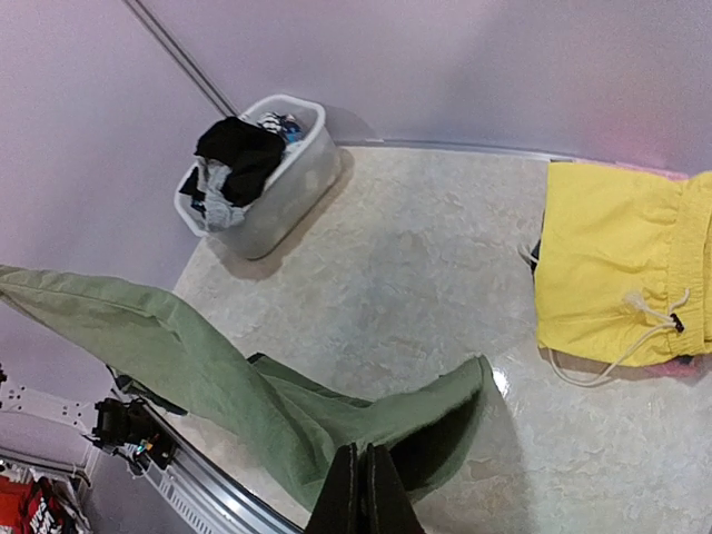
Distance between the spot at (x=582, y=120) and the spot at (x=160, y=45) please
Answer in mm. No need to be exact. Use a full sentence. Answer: Measured point to point, the spot at (x=582, y=120) and the spot at (x=160, y=45) are 905 mm apart.
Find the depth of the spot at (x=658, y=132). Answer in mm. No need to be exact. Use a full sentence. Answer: In this image, the depth of the spot at (x=658, y=132) is roughly 439 mm.
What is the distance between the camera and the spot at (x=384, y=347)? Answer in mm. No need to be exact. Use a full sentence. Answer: The depth at the spot at (x=384, y=347) is 561 mm.
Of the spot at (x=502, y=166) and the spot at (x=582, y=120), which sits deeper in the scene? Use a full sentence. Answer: Of the spot at (x=502, y=166) and the spot at (x=582, y=120), the more distant from the viewpoint is the spot at (x=502, y=166).
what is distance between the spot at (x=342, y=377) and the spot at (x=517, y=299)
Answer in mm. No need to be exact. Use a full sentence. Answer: The actual distance between the spot at (x=342, y=377) and the spot at (x=517, y=299) is close to 286 mm.
